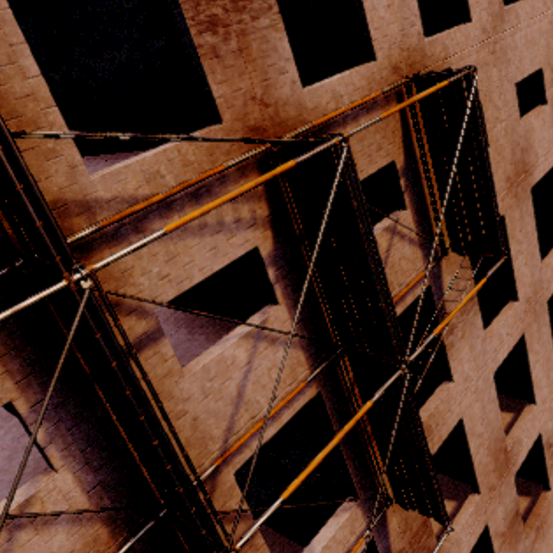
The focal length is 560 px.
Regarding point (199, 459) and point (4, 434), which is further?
point (4, 434)

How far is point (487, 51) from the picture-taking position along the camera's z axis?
1352cm

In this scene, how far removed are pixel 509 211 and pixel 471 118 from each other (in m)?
5.47

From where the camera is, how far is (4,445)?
37.2ft

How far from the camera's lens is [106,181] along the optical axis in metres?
7.60

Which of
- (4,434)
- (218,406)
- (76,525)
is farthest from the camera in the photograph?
(4,434)

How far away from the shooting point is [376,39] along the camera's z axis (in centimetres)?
1072

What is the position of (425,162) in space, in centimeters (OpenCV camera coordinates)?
(329, -250, 1179)

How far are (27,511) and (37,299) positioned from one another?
11.0ft

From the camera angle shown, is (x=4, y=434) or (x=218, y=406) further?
(x=4, y=434)

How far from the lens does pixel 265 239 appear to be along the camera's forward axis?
30.8 ft

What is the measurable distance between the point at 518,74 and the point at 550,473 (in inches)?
535

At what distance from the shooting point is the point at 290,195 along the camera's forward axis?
9.65 metres

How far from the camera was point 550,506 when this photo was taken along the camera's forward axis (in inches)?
750

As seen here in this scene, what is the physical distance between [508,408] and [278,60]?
14.6 metres

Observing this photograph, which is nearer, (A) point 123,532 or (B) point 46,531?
(B) point 46,531

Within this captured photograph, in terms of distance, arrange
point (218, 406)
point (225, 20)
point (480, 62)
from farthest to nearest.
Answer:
1. point (480, 62)
2. point (218, 406)
3. point (225, 20)

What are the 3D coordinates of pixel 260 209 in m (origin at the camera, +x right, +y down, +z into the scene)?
(-0.19, -1.10, 9.26)

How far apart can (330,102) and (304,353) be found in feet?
15.0

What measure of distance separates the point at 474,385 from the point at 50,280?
11.6m

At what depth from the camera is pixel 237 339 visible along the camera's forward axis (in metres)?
9.21

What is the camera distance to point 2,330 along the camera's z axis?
702 cm

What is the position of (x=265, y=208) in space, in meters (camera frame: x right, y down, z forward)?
(-0.10, -1.14, 9.33)
